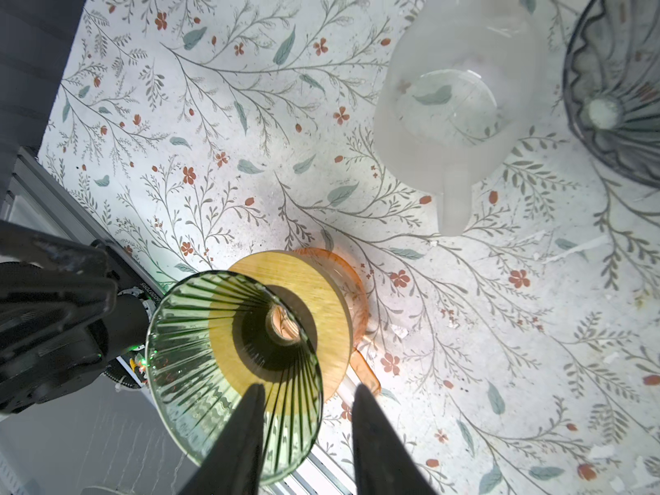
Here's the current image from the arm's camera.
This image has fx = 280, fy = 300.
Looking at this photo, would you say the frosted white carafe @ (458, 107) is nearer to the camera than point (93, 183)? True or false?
True.
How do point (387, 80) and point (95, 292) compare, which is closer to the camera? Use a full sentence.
Between point (387, 80) and point (95, 292), the lens is nearest to point (95, 292).
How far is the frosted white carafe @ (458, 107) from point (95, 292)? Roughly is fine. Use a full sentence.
The segment joining the frosted white carafe @ (458, 107) and point (95, 292) has a length of 26 cm.
